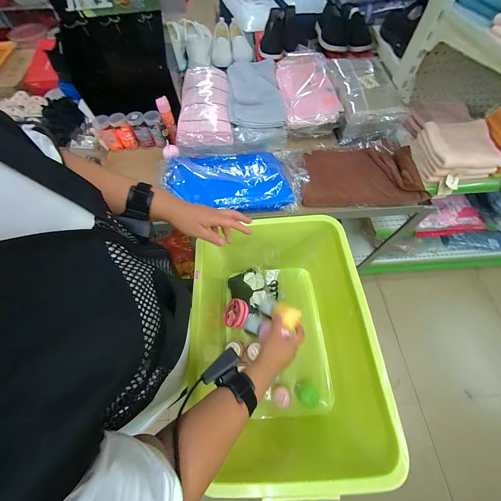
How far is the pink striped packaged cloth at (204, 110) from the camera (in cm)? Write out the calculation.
Opposite edges: (202, 67), (205, 153)
Actual size ~ 29.5 cm
Apparent size = sqrt((205 - 202)**2 + (153 - 67)**2) = 86 px
Focal length ~ 210 px
Depth = focal length * actual size / apparent size = 210 * 29.5 / 86 = 72.0 cm
